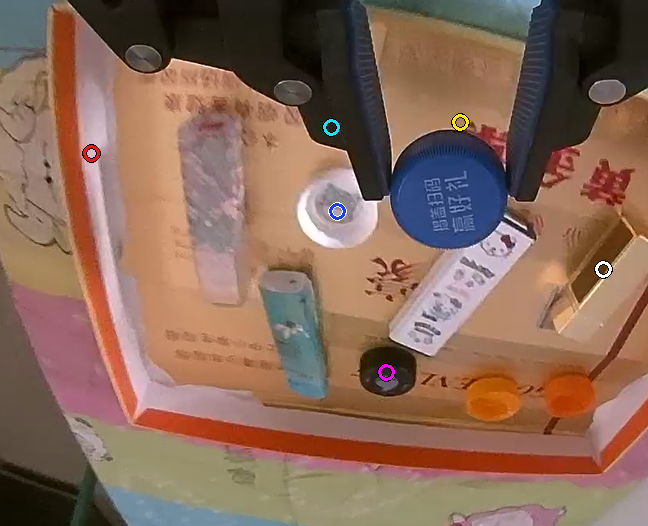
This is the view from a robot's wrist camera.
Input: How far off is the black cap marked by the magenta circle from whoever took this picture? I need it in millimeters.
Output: about 241 millimeters
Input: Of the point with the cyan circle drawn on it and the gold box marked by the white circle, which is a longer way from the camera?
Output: the gold box marked by the white circle
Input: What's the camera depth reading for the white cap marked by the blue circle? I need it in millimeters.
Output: about 190 millimeters
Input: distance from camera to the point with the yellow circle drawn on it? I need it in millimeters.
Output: about 172 millimeters
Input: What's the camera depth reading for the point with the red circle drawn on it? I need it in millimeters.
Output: about 185 millimeters
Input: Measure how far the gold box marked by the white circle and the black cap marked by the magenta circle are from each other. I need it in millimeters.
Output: about 117 millimeters
